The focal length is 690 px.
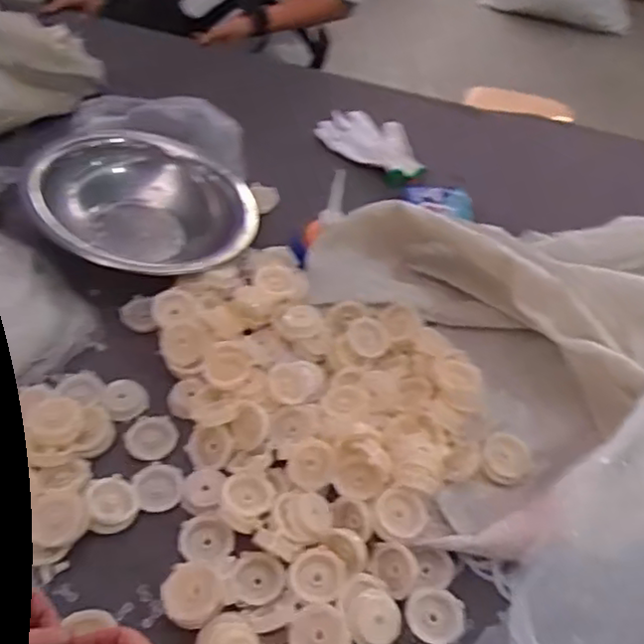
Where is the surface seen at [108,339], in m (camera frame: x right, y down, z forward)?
(-0.282, 0.023, 0.907)

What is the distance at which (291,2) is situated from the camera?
1.471 meters

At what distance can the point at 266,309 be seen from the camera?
0.898 meters

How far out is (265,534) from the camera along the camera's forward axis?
0.699 m

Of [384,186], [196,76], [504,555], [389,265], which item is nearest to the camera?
[504,555]

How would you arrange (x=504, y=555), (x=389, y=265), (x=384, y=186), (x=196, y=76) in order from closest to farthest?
(x=504, y=555) < (x=389, y=265) < (x=384, y=186) < (x=196, y=76)

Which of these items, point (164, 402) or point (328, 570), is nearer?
point (328, 570)

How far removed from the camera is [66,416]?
76.9 cm

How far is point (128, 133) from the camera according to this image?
1063 millimetres

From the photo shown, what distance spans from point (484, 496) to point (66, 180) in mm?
677

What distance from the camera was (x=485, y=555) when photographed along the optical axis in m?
0.716

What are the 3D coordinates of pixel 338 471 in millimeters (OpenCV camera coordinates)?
(19, 169, 773)

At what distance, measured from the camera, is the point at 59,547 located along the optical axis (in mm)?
691

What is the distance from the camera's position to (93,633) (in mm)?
529

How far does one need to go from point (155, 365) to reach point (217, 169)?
349 mm

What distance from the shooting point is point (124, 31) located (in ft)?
4.658

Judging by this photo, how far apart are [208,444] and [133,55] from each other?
0.965m

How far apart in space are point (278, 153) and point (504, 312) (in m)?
0.459

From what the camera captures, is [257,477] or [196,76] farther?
[196,76]

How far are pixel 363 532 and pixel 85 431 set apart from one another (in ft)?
1.094

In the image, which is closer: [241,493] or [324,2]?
[241,493]

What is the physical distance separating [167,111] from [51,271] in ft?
1.081

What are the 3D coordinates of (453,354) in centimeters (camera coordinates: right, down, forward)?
(16.2, 4.0, 84.1)
